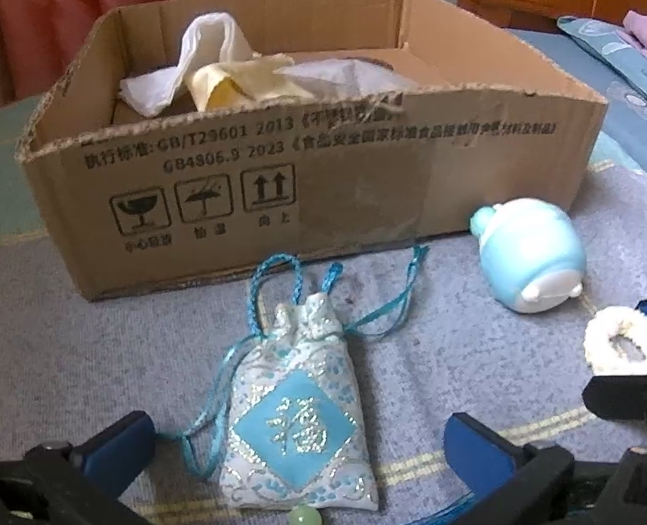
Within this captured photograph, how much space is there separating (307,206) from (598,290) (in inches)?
6.01

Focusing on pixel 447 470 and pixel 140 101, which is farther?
pixel 140 101

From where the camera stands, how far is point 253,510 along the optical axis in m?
0.131

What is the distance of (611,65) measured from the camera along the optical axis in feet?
2.748

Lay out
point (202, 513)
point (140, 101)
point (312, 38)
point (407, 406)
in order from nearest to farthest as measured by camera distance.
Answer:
point (202, 513)
point (407, 406)
point (140, 101)
point (312, 38)

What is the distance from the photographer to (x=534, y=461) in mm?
85

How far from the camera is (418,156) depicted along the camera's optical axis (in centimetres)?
18.2

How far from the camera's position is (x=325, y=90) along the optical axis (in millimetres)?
253

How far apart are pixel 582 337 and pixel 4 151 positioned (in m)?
0.389

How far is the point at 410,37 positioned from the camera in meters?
0.381

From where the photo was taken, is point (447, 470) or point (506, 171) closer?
point (447, 470)

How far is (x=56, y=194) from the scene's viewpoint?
0.479ft

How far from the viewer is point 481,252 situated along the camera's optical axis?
7.66 inches

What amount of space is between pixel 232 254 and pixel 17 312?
106mm

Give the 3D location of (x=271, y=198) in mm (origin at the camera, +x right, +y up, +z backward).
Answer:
(-20, 25, -178)

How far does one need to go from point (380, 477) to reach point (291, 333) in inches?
2.25

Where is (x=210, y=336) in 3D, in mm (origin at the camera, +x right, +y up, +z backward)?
(-45, -29, -179)

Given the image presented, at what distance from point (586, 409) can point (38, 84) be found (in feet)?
2.345

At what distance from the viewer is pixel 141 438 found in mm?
121

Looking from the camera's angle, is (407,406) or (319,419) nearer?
(319,419)

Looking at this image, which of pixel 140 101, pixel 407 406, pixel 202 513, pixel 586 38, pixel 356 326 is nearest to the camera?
pixel 202 513

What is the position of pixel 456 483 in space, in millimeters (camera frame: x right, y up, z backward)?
(45, -73, -140)

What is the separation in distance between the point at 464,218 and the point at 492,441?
0.128 meters
